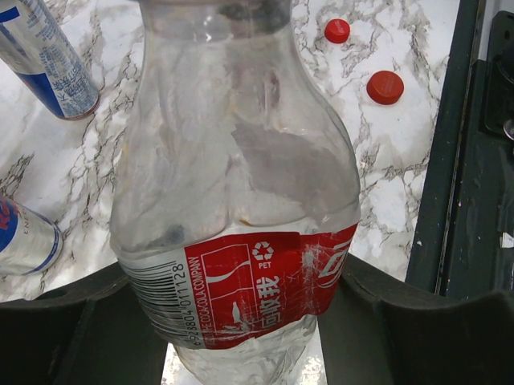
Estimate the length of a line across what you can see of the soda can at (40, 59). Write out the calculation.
Physical size ≈ 5.0 cm
Edges: (17, 75), (68, 42)
Apparent size = √((68 − 17)² + (75 − 42)²) = 61 px
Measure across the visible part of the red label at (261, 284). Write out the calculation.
Physical size ≈ 3.9 cm
Edges: (194, 298), (341, 269)
Apparent size = √((341 − 194)² + (298 − 269)²) = 150 px
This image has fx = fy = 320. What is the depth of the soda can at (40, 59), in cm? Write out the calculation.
Depth = focal length × physical size / apparent size = 320 × 5.0 / 61 = 26.2 cm
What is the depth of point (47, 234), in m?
0.253
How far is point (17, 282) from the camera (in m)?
0.265
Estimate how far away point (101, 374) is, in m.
0.074
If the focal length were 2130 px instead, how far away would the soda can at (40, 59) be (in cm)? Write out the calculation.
Depth = focal length × physical size / apparent size = 2130 × 5.0 / 61 = 174.6 cm
